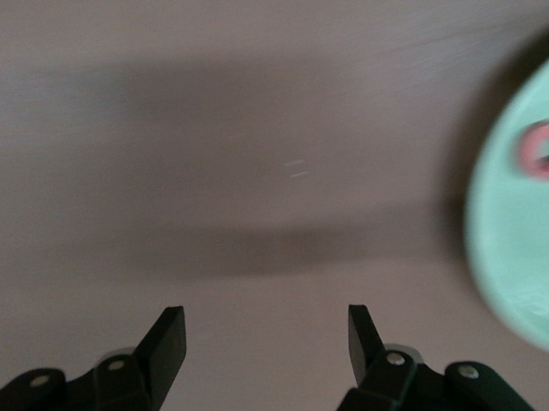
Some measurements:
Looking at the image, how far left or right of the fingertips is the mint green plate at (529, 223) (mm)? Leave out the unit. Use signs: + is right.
+145

